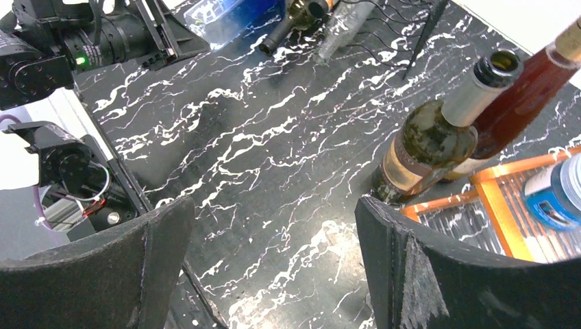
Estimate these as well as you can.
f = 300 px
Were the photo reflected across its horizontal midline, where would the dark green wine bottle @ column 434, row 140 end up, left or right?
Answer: right
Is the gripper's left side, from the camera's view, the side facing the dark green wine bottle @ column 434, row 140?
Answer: no
